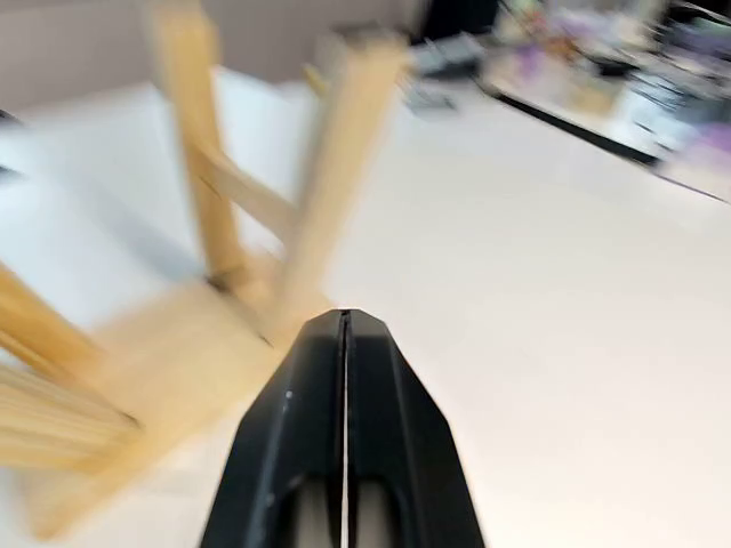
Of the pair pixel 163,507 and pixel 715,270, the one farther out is pixel 715,270.
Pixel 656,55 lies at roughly 81.6 centimetres from the camera.
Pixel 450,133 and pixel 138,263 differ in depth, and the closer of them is pixel 138,263.
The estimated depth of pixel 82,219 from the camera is 35.0 centimetres.
